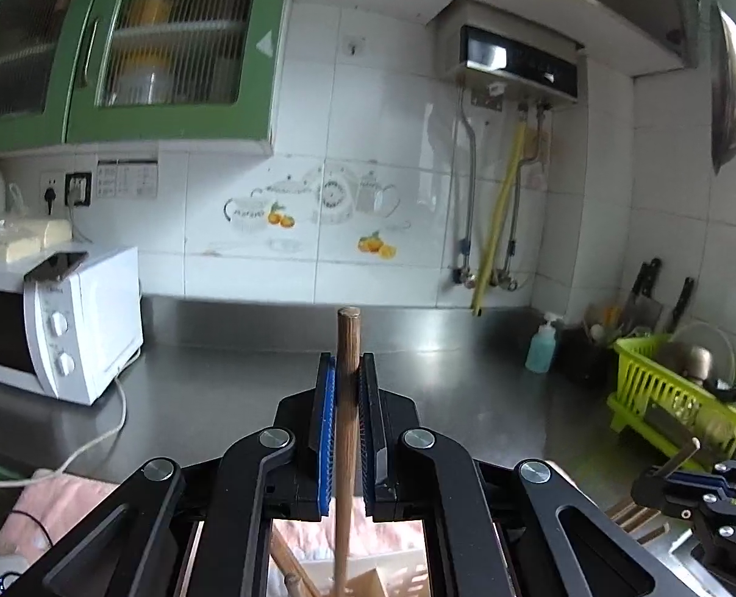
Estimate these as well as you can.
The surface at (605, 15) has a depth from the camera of 50.7 cm.
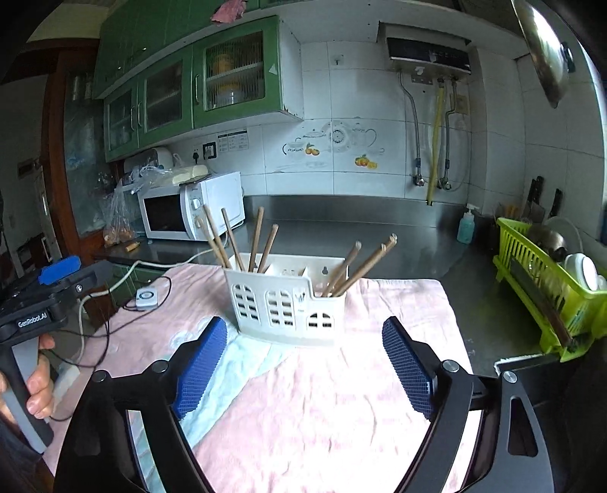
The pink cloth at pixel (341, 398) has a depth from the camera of 28.5 cm.
